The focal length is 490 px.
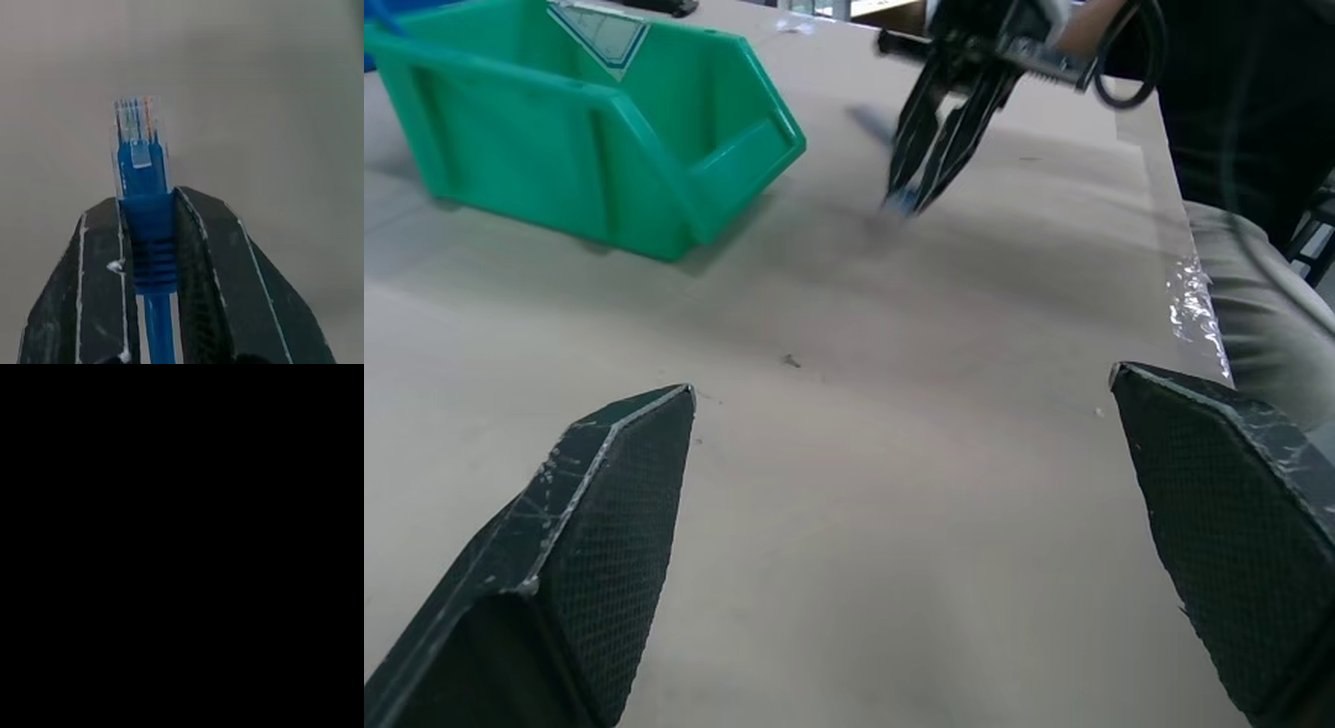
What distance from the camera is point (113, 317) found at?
6.3cm

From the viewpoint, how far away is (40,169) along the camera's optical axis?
11.7 centimetres

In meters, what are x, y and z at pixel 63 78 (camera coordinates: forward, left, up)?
(0.123, 0.031, 0.027)

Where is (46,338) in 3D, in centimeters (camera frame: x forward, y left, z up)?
(6.1, 1.7, -2.0)

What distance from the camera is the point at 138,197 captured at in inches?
3.67

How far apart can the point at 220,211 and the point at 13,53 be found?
0.241 ft

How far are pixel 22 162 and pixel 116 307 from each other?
64 mm

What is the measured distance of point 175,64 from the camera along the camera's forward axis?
0.129m

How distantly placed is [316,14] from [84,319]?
0.113m

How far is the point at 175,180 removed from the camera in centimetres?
12.3

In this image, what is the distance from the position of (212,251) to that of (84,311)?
0.068 ft

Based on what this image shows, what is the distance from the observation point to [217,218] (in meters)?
0.081

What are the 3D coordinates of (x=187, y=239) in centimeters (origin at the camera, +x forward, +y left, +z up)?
(8.3, -0.1, -1.0)

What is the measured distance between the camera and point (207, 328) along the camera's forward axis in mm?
70

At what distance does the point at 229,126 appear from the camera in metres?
0.129

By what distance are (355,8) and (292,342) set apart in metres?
0.111

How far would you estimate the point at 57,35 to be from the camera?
125 millimetres

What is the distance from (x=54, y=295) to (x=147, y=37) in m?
0.084
